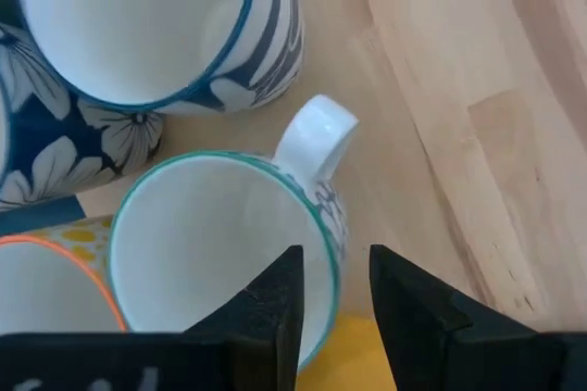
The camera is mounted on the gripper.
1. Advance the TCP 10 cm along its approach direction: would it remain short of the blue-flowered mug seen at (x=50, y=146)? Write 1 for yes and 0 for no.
0
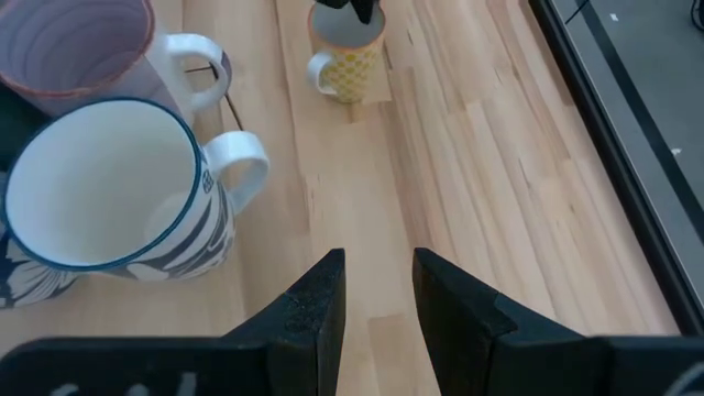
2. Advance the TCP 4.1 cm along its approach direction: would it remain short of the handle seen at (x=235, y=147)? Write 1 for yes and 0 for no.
1
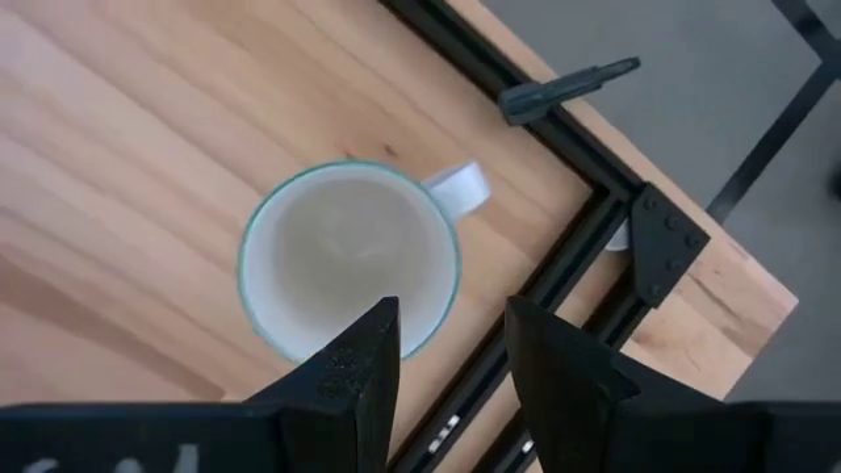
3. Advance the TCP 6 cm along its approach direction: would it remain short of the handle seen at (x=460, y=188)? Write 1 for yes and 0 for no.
1
